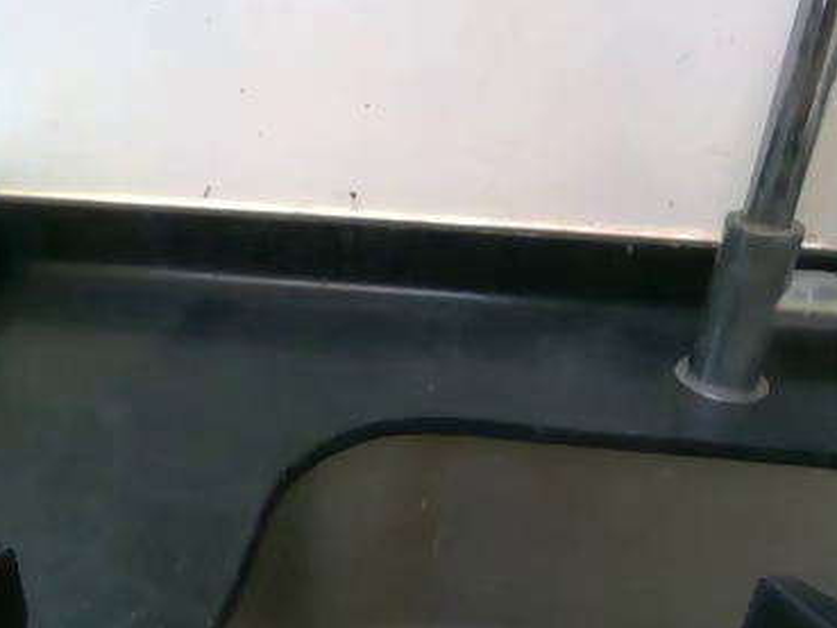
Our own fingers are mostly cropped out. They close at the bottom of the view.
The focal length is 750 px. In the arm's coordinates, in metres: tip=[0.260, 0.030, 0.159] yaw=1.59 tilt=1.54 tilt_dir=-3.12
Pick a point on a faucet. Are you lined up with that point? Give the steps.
Faucet: at (765, 298)
Where the gripper would land, going straight down: below the image
Offset right in the image ≈ 0.184 m
Offset up in the image ≈ 0.267 m
Image right, in the arm's axes = (cos(yaw), sin(yaw)) = (cos(1.59), sin(1.59)) = (-0.019, 1.000)
Image up, in the arm's axes = (-sin(yaw), cos(yaw)) = (-1.000, -0.019)
Move = offset right × image right + offset up × image up = 0.184 × (-0.019, 1.000) + 0.267 × (-1.000, -0.019) = (-0.270, 0.179) m
Goal = tip + move = (0.260, 0.030) + (-0.270, 0.179) = (-0.010, 0.209) m
Distance to move = √((-0.270)² + 0.179²) = 0.324 m
Lined up (within 0.02 m)? 0.324 ≥ 0.02, so no
